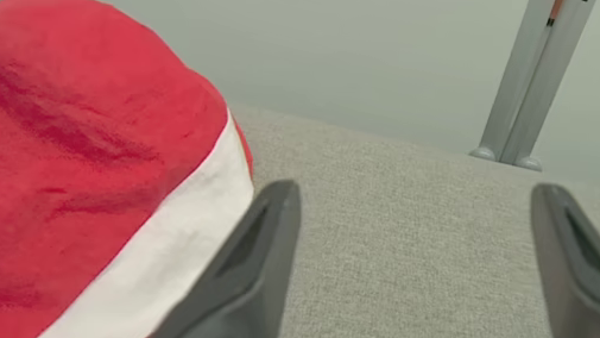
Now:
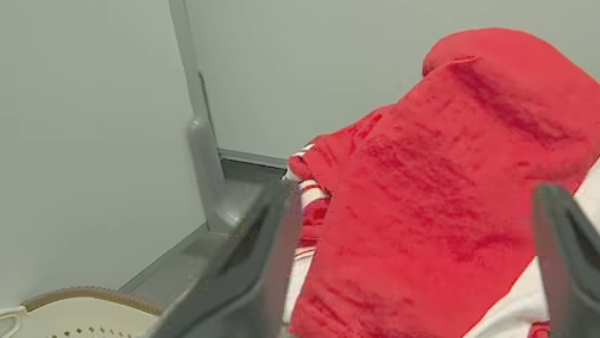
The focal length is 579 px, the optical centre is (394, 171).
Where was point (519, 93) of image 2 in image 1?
[56, 92]
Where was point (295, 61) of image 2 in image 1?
out of view
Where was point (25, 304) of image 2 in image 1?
out of view
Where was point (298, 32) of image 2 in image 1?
out of view
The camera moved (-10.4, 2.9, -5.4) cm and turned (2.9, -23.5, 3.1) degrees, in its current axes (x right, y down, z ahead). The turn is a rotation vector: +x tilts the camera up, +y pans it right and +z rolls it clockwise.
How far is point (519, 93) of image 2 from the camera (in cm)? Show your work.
Match in image 1: (56, 92)
Lens distortion: small
With the camera's turn undone = (56, 92) rotated by (-2.9, 23.5, -3.1) degrees = (324, 140)
Parallax in x = 324 - 519 = -195 px
Pixels from centre = 324 - 394 = -70 px
Depth = (focal length × move right - pixels from centre × move ahead) / parallax = (579 × (-10.4) - (-70) × (-5.4)) / (-195) = (-6021.6 - 378) / (-195) = -6399.6 / (-195) = 32.8 cm
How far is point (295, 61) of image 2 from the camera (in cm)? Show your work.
Match in image 1: out of view, so can't triangulate
Estimated depth ≈ 95.1 cm
